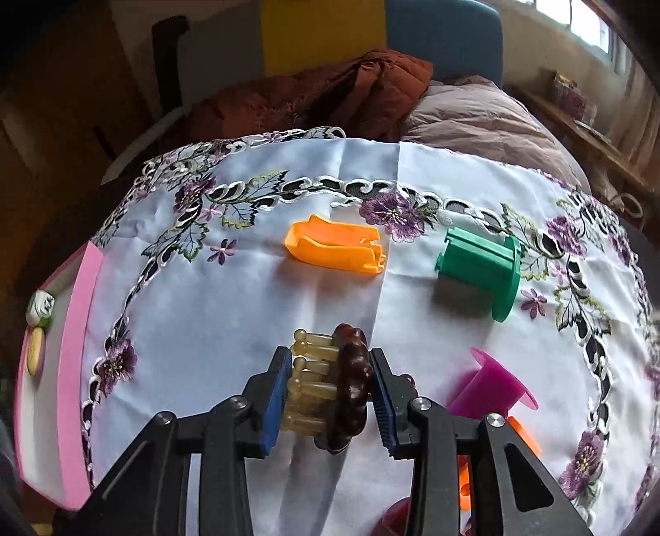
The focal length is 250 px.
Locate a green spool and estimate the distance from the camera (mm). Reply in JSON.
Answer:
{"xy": [480, 268], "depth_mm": 150}

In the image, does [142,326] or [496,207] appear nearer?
[142,326]

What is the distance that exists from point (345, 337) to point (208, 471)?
8.8 centimetres

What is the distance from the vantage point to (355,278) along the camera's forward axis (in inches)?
7.08

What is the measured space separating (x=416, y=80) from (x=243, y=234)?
501mm

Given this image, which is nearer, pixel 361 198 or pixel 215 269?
pixel 215 269

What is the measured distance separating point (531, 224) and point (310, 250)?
0.227m

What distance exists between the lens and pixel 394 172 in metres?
0.238

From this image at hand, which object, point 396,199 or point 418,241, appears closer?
point 418,241

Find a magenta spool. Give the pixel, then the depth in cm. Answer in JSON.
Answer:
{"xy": [492, 391], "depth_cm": 10.3}

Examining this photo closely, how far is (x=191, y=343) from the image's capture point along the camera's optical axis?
0.529 ft

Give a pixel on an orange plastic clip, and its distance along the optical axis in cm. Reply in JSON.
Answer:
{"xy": [336, 248], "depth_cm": 16.7}

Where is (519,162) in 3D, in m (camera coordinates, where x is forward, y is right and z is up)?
(0.288, 0.313, 0.207)

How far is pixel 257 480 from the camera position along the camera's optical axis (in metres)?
0.114

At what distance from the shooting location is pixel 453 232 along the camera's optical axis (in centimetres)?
15.8

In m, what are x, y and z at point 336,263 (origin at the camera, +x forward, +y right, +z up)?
(0.177, 0.005, 0.017)

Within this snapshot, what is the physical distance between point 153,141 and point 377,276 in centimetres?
90.9

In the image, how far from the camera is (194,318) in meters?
0.171

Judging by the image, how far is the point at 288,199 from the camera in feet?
0.744

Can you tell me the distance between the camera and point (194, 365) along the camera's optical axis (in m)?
0.153
